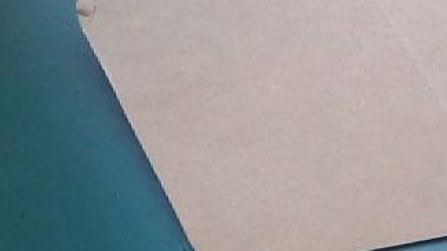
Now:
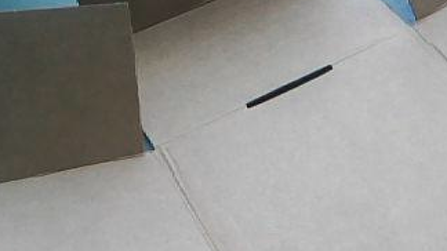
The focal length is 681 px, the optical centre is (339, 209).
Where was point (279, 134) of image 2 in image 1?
out of view
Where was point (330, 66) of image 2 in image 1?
out of view
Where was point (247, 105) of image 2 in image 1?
out of view
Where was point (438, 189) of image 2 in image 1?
out of view
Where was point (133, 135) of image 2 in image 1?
out of view
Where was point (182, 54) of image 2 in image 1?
out of view
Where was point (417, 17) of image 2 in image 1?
out of view
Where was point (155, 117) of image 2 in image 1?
out of view
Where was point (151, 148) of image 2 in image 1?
out of view
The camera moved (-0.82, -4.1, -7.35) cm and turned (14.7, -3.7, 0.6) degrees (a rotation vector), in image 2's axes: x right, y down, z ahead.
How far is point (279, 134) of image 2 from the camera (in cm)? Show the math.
Match in image 1: out of view, so can't triangulate
Depth by eye ≈ 40.5 cm
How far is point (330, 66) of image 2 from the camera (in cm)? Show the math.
Match in image 1: out of view, so can't triangulate
Depth by eye ≈ 43.6 cm
